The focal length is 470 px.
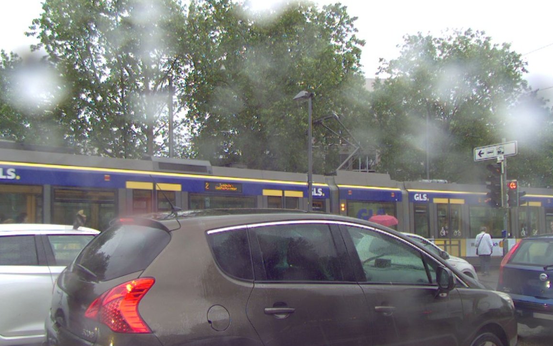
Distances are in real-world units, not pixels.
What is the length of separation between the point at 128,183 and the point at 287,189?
5.11 meters

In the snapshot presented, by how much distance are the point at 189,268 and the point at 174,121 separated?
3852 centimetres

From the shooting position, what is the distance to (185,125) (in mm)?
42854

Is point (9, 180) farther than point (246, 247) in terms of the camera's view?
Yes

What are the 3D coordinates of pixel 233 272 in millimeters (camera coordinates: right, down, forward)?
(-270, 590, 2866)

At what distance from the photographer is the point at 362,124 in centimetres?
5016

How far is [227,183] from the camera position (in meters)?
13.6

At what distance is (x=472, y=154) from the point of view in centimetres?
1776

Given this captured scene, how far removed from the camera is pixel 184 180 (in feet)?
41.9

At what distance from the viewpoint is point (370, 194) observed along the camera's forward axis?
1691 cm

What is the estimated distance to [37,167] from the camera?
10488 millimetres

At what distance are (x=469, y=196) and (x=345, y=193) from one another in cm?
589

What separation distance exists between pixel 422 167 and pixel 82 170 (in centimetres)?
4082

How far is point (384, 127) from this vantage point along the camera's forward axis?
4625 centimetres

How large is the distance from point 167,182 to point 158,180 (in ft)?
0.82

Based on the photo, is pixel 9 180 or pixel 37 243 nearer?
pixel 37 243

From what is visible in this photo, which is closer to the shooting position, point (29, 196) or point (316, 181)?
point (29, 196)

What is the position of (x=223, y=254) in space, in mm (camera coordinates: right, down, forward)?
(-315, 463, 2754)

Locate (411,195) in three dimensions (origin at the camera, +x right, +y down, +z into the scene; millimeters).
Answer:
(4877, 826, 17977)

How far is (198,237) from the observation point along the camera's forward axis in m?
2.85

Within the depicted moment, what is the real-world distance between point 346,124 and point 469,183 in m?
26.0

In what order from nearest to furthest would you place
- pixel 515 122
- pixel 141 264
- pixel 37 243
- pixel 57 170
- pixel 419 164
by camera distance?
1. pixel 141 264
2. pixel 37 243
3. pixel 57 170
4. pixel 515 122
5. pixel 419 164

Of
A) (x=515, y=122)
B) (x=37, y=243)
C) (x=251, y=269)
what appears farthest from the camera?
(x=515, y=122)
